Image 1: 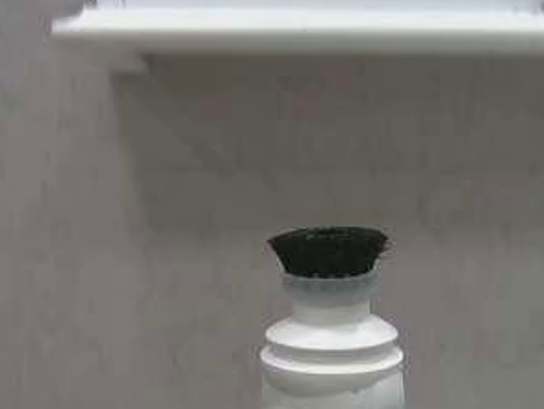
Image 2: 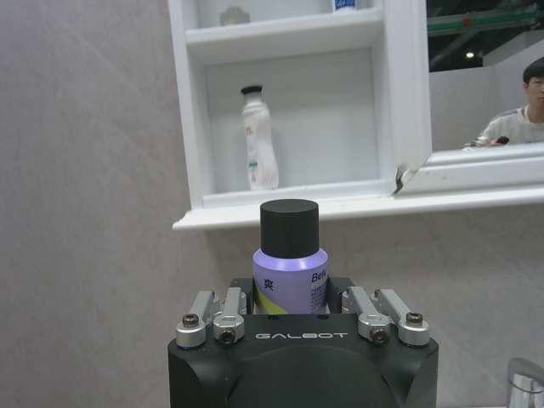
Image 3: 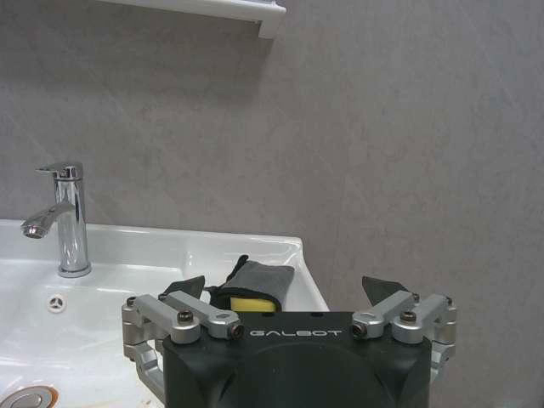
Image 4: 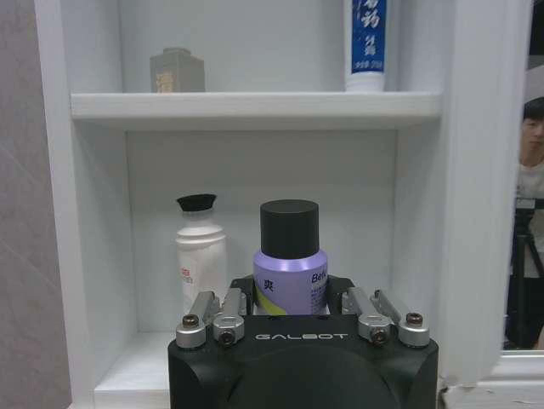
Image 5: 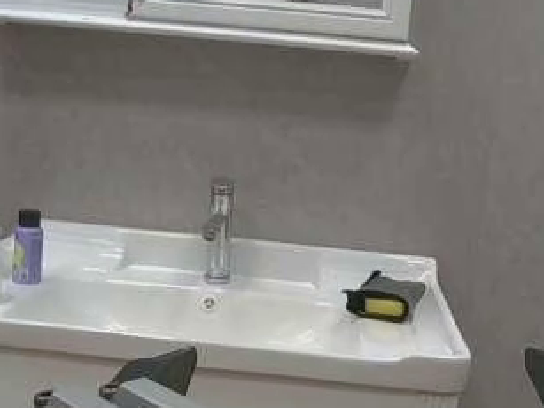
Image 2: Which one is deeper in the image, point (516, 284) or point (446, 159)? point (516, 284)
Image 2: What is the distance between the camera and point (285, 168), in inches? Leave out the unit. 22.0
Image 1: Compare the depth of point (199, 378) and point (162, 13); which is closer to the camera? point (162, 13)
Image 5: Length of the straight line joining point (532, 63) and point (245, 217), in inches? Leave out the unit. 24.5
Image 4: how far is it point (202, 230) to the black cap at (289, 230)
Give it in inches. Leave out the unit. 4.2
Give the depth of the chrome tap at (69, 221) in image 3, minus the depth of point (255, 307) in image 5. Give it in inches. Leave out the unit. -27.9
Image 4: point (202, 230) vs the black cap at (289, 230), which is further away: point (202, 230)
